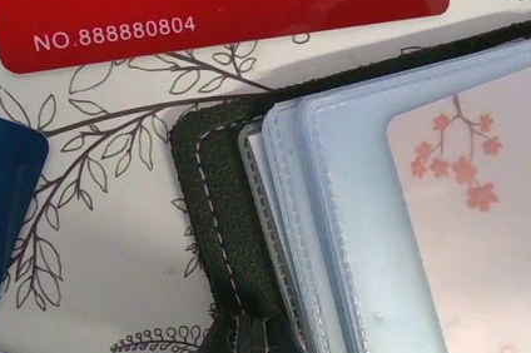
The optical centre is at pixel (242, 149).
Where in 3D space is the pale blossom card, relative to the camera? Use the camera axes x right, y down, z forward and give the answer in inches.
2.0, 0.0, 4.0
